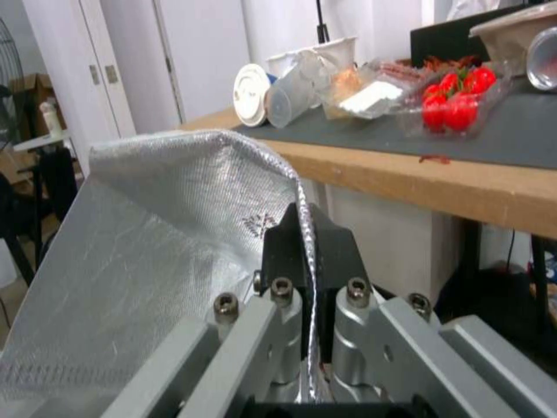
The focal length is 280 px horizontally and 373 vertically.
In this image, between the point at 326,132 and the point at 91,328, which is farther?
the point at 326,132

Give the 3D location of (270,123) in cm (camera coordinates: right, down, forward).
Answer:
(-1.7, -12.9, 56.7)

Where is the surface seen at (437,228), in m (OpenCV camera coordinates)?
(0.563, 0.050, 1.002)

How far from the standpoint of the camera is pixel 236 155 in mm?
150

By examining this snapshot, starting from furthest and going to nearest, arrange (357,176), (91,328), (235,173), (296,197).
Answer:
(357,176) → (91,328) → (235,173) → (296,197)

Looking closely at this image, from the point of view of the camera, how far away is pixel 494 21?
42.0 centimetres

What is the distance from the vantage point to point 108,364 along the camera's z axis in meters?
0.189

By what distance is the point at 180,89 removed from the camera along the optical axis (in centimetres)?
121.6

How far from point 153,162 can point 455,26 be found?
2.470 feet

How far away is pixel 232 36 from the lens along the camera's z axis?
1.381 meters

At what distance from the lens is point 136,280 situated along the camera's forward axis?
196 mm

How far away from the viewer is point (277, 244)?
11.4 centimetres

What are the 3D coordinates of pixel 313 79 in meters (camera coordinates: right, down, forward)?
(0.063, -0.181, 0.525)

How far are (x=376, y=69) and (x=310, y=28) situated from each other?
73.5cm

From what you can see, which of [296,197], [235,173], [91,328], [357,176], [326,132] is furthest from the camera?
[326,132]

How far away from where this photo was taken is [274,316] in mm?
82

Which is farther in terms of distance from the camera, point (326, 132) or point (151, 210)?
point (326, 132)

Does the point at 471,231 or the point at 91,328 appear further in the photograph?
the point at 471,231

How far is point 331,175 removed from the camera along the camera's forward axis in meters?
0.314

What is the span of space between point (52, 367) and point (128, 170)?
0.101m

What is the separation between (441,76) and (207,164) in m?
0.404

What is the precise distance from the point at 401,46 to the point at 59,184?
184.0 cm

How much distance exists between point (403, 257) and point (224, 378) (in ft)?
3.795
